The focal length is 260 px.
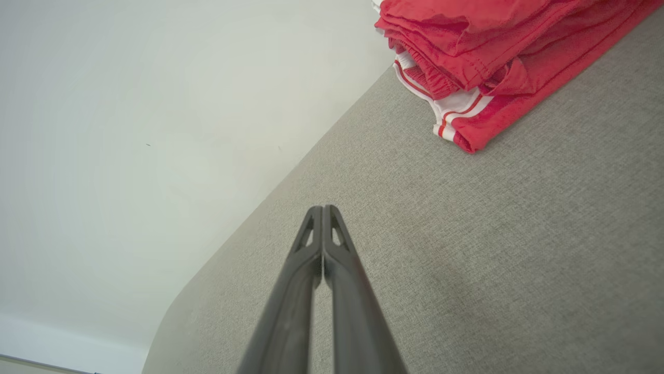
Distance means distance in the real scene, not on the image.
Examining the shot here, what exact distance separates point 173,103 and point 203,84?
82 mm

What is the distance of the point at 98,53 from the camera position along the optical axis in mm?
476

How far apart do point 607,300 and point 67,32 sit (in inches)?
31.81

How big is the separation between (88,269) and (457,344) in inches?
40.23

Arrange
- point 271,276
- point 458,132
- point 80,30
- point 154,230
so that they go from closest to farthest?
point 458,132
point 271,276
point 80,30
point 154,230

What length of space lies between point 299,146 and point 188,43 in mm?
301

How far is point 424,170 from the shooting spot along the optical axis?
0.781 feet

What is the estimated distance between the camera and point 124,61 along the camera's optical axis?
0.492m

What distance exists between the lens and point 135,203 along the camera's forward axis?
653mm

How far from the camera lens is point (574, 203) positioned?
14.3 cm

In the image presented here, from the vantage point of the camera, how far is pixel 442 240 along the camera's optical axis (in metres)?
0.189

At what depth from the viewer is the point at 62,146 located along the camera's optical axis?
0.557 m

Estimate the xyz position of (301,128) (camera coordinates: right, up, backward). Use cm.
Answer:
(-7.3, 18.6, -60.6)

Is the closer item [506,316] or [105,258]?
[506,316]

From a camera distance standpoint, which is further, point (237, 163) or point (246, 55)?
point (237, 163)

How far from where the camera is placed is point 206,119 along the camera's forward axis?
0.568 m

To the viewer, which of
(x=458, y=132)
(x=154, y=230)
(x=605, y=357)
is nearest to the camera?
(x=605, y=357)

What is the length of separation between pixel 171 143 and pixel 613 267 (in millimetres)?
720

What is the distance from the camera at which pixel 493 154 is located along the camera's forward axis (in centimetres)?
19.6

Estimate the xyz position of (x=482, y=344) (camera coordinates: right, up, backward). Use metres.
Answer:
(0.087, -0.079, -0.142)

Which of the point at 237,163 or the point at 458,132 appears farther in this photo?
the point at 237,163

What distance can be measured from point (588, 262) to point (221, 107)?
0.629 m

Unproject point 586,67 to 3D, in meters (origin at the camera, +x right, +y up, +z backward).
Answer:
(0.186, 0.101, -0.173)
